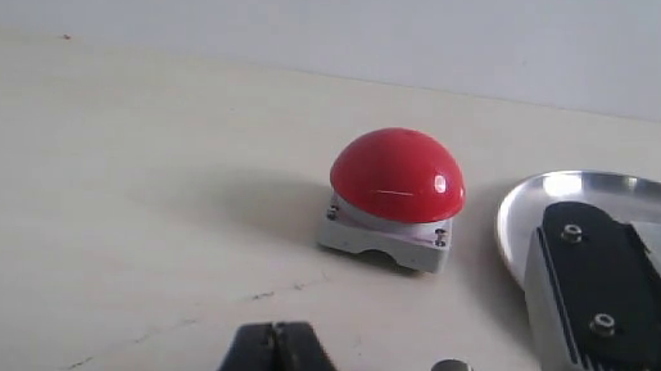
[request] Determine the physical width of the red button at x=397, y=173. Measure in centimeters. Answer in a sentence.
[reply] The real-world width of the red button at x=397, y=173 is close to 8.7 cm.
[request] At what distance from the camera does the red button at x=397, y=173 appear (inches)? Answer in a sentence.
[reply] The camera sees the red button at x=397, y=173 at a depth of 16.1 in.
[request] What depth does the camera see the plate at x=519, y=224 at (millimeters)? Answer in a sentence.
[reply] In this image, the depth of the plate at x=519, y=224 is roughly 480 mm.
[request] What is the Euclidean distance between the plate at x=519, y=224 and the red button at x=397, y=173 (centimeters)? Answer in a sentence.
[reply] The straight-line distance between the plate at x=519, y=224 and the red button at x=397, y=173 is 13.2 cm.
